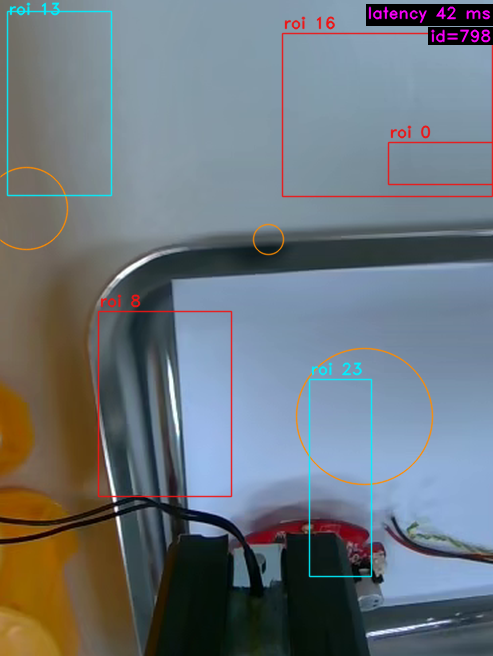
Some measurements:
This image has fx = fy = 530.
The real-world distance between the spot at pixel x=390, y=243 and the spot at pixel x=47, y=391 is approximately fifteen centimetres.
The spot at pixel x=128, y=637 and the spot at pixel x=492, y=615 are twenty-one centimetres apart.
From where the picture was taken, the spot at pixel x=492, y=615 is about thirty-one centimetres away.
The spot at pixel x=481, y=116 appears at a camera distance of twenty centimetres.
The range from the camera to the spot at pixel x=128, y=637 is twenty-nine centimetres.
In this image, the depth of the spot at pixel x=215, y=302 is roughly twenty-two centimetres.
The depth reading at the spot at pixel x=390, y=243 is nineteen centimetres.
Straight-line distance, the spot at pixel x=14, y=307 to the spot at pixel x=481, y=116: twenty centimetres.
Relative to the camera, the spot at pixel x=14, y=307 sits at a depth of twenty-one centimetres.
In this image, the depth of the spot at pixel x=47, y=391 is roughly twenty-three centimetres.
